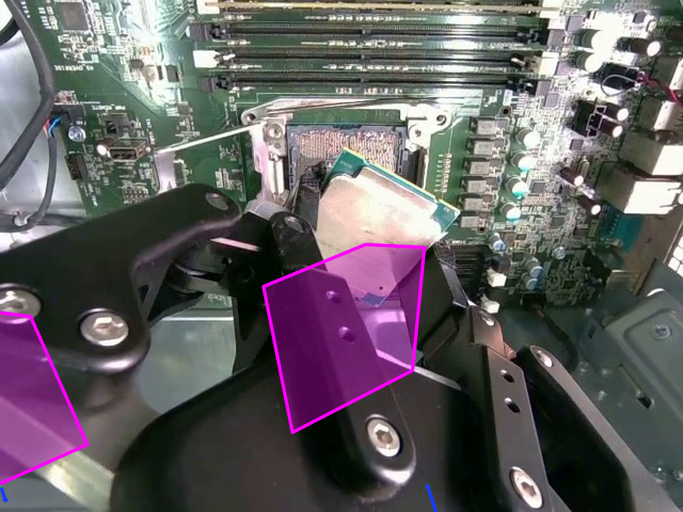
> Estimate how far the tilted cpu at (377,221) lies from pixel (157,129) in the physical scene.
132 millimeters
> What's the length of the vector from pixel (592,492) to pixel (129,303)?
96 millimeters
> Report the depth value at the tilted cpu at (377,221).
145 millimeters
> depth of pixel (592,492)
85 millimeters
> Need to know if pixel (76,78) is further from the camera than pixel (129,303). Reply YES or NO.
YES
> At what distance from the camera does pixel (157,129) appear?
209 millimeters
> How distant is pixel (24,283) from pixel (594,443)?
113 millimeters
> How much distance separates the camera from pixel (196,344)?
243 millimeters
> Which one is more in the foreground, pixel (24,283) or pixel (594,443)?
pixel (24,283)
